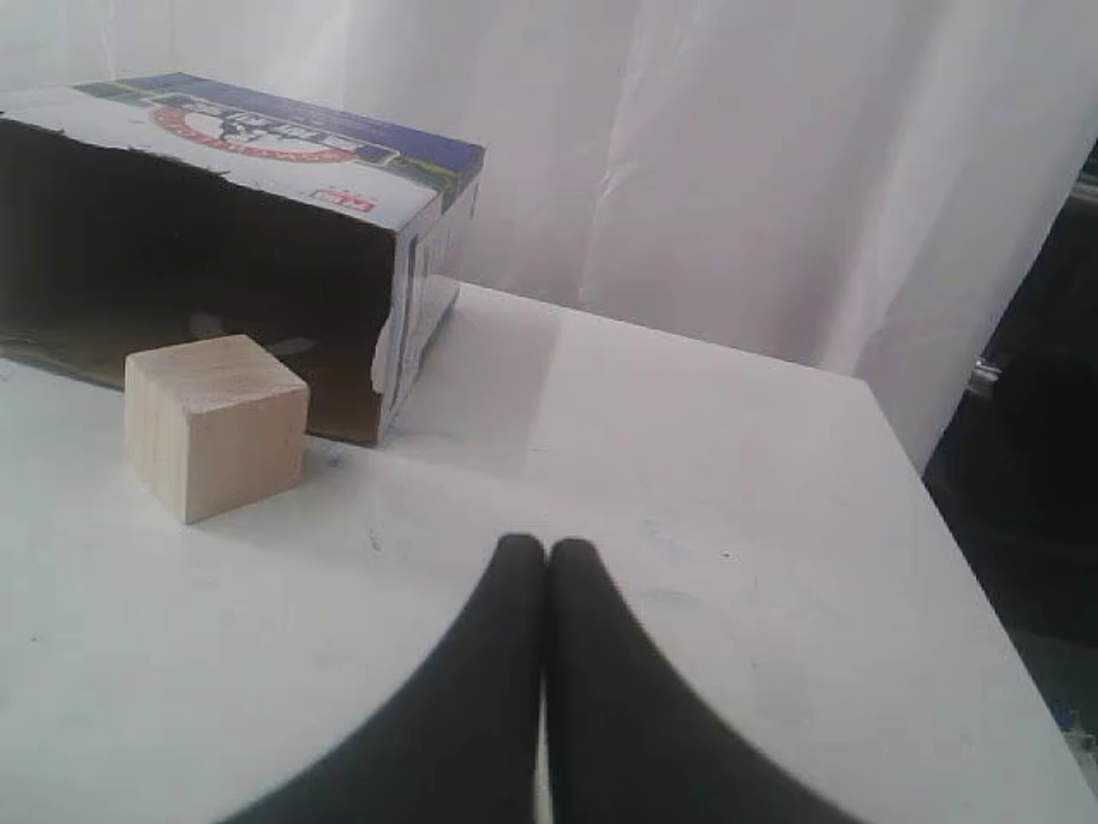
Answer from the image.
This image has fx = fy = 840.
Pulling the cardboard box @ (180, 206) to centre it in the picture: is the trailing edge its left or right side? Left
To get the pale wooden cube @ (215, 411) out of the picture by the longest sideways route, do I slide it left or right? Right
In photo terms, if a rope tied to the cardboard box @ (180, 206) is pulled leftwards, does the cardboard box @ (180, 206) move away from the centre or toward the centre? Away from the centre
